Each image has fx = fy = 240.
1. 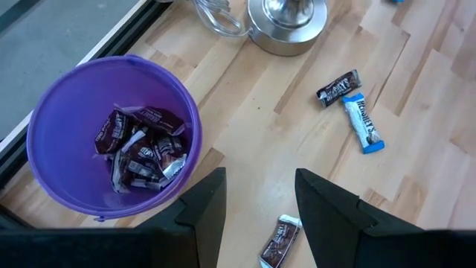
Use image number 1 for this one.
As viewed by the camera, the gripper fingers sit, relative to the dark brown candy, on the left.
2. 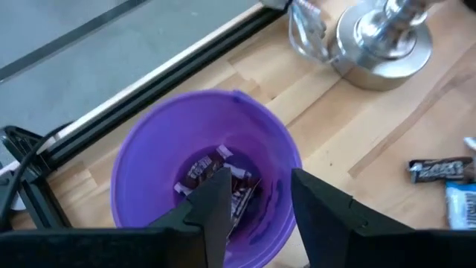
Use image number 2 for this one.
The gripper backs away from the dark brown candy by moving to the left.
